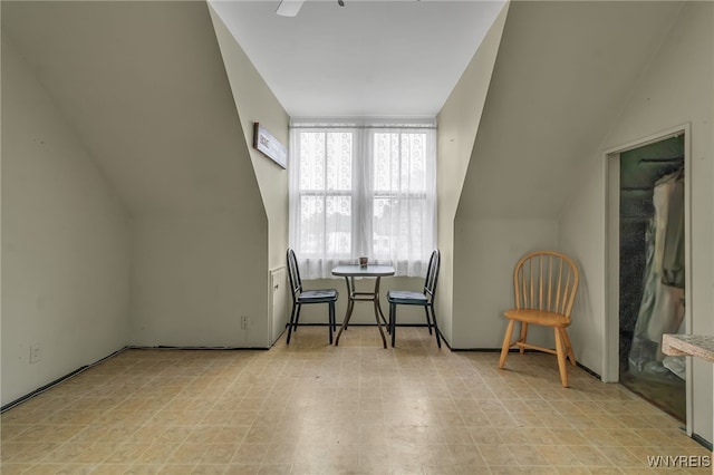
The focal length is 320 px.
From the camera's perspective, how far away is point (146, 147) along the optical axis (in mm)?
2537

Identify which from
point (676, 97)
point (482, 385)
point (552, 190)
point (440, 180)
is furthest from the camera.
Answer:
point (440, 180)

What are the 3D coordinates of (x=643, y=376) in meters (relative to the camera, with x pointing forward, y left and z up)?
(2.24, -1.99, -0.97)

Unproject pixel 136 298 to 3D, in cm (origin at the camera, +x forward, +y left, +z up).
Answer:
(307, 210, -58)

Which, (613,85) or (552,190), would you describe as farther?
(552,190)

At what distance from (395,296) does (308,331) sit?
3.63ft

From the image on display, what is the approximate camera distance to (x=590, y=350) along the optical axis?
8.46ft

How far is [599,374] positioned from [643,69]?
2.15 meters

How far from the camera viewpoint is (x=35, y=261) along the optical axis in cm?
213

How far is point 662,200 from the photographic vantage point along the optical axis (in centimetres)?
211

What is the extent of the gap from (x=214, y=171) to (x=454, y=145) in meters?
2.16

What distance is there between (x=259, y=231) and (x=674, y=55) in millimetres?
3155

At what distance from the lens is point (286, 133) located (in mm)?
3648

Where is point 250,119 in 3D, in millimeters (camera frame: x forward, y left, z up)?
(2619, 867, 957)

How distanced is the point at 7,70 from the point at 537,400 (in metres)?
3.90

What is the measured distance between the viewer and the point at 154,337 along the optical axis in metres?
3.08

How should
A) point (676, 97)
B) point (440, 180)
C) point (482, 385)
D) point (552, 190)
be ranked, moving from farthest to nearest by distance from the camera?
point (440, 180)
point (552, 190)
point (482, 385)
point (676, 97)

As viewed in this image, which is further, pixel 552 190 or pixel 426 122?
pixel 426 122

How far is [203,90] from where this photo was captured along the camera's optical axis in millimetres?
2256

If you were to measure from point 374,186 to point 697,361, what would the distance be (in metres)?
2.86

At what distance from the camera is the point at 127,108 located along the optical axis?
7.54 feet

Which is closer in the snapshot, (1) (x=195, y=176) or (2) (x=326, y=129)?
(1) (x=195, y=176)

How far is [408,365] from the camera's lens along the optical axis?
2705 millimetres
